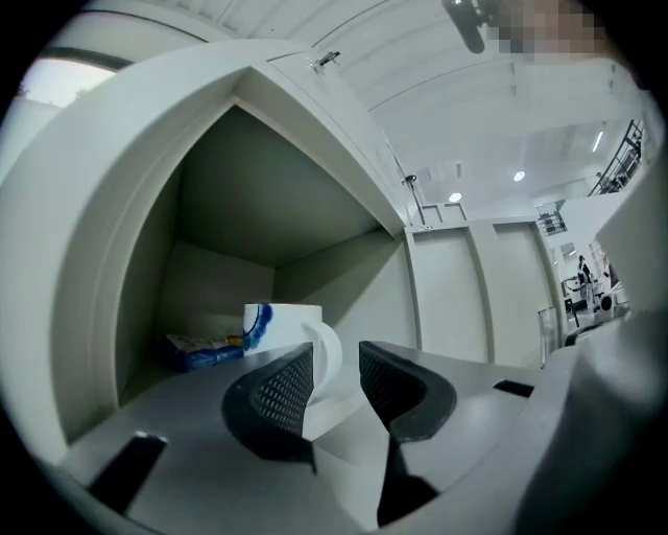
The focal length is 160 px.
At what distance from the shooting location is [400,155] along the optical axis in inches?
55.46

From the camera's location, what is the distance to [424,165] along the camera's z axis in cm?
137.7

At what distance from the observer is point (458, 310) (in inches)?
6.89

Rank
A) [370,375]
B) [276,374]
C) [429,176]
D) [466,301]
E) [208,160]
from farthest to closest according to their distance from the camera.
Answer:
[429,176] → [466,301] → [208,160] → [370,375] → [276,374]

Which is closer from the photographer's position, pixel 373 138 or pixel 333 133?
pixel 333 133

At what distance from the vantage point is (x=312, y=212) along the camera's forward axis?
0.202m

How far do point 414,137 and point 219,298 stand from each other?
6.739 ft

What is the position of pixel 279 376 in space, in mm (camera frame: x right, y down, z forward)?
(-26, 51, 62)

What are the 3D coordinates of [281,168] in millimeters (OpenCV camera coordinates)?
(-50, -92, 129)

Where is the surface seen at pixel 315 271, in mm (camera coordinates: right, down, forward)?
(-42, 9, 343)

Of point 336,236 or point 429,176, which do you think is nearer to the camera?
point 336,236

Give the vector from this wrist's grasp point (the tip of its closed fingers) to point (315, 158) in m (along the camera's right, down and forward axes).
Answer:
(-0.024, -0.142, 0.003)

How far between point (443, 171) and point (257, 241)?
203.59 inches

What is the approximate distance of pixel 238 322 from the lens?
362mm

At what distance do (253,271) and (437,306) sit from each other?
0.436 metres

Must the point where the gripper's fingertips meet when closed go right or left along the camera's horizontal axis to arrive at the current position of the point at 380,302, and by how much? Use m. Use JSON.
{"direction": "right", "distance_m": 0.062}

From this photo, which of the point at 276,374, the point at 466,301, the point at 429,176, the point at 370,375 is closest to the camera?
the point at 276,374

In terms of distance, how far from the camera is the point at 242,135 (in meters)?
0.089

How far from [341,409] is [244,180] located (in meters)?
0.250

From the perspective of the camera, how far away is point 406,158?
1374 millimetres

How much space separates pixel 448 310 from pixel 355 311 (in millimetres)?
142

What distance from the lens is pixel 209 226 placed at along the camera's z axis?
0.221 metres

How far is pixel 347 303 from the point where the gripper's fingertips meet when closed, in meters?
0.165

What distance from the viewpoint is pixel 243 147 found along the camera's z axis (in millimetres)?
101

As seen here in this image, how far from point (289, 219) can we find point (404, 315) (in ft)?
0.700

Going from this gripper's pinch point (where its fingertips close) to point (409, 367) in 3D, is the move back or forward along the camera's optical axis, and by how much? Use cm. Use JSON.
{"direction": "back", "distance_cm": 5.2}

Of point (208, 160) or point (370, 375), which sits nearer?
point (370, 375)
